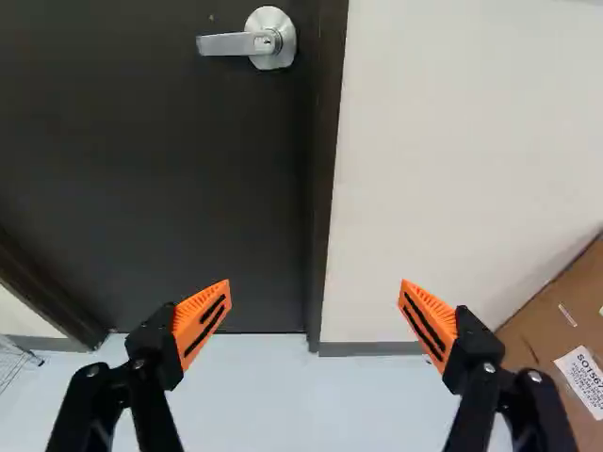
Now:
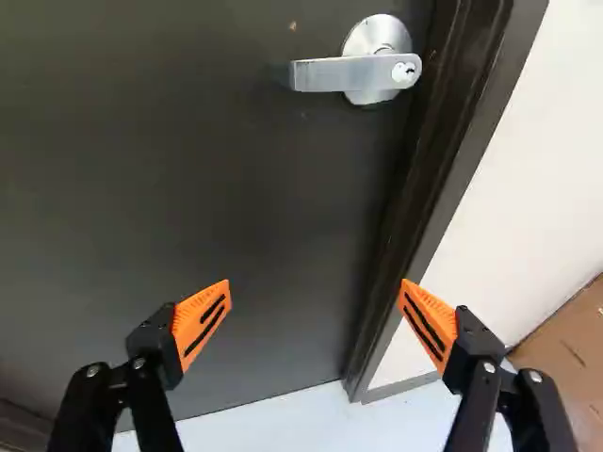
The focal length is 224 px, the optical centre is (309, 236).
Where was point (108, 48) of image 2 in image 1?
[107, 34]
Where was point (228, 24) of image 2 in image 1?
[169, 17]
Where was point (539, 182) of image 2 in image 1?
[431, 143]
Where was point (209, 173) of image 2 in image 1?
[169, 117]
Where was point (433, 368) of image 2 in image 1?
[388, 338]
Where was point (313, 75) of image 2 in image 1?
[206, 44]
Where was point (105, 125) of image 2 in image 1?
[107, 81]
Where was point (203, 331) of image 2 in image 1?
on the gripper
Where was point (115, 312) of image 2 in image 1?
[119, 218]
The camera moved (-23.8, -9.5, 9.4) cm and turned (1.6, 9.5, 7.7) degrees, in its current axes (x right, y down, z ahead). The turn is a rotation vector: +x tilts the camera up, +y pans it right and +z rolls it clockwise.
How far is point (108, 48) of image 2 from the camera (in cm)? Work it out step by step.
Match in image 1: (107, 34)
Lens distortion: too large to triangulate
Estimated depth ≈ 20.1 cm
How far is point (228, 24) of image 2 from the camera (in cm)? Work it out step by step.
Match in image 1: (169, 17)
Lens distortion: too large to triangulate
Estimated depth ≈ 21.1 cm
